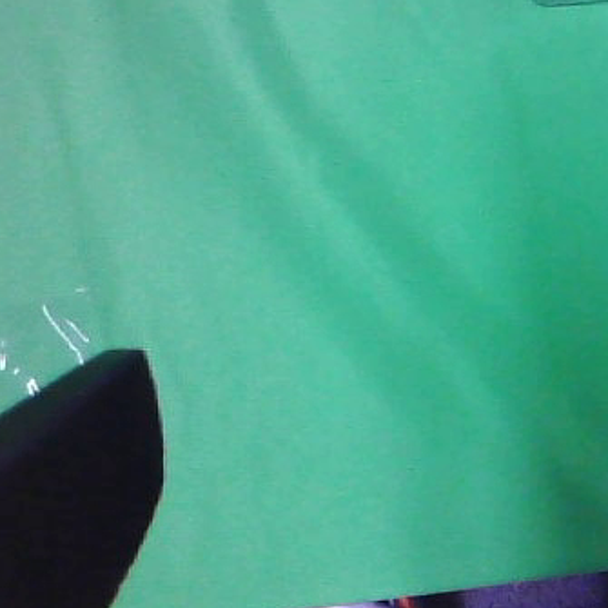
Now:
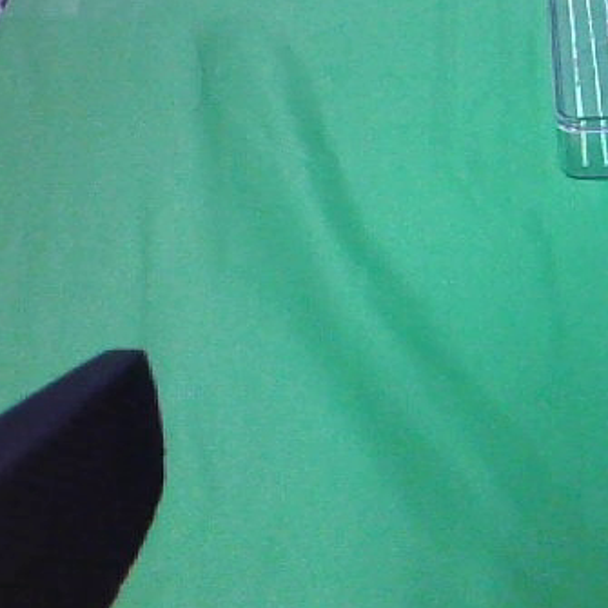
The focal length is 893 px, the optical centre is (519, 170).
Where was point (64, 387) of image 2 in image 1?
on the gripper
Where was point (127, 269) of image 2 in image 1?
[44, 157]
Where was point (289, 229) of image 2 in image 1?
[220, 94]
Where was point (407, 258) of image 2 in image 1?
[361, 122]
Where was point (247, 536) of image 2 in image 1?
[234, 447]
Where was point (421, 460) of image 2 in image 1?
[402, 355]
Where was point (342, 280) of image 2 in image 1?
[290, 155]
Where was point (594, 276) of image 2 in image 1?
[572, 130]
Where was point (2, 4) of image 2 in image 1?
out of view
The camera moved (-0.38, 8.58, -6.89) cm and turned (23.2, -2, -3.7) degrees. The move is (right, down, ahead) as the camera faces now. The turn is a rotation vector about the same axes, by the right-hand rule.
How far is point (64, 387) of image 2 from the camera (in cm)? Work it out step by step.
In image 1: it moves with the camera, so can't triangulate
Depth by eye ~ 10.3 cm
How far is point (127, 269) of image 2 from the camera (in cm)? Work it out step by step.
In image 1: (44, 157)
Lens distortion: too large to triangulate
Depth by eye ~ 42.7 cm
